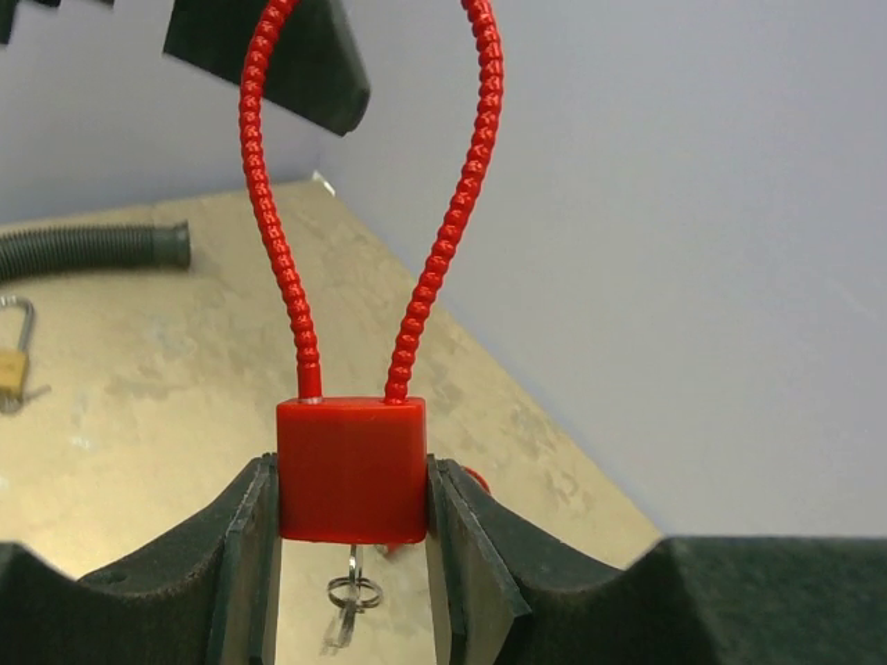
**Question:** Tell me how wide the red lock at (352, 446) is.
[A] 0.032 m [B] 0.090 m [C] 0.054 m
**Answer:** [A]

